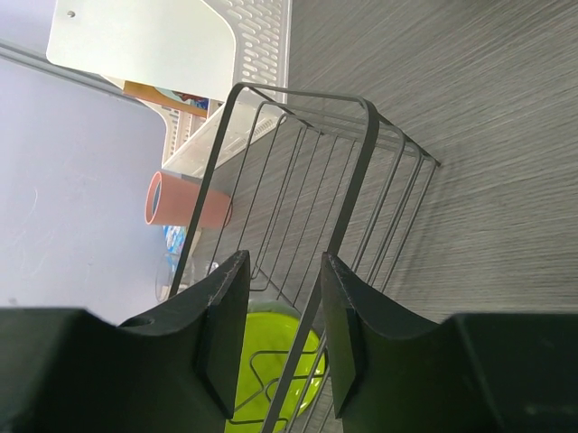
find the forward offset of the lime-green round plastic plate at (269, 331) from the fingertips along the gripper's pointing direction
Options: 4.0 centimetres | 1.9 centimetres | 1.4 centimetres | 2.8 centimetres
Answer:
4.0 centimetres
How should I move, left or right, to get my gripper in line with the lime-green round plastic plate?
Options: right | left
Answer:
left
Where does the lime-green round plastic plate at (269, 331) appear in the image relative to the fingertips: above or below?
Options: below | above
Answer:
below
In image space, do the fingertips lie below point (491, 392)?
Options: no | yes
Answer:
no
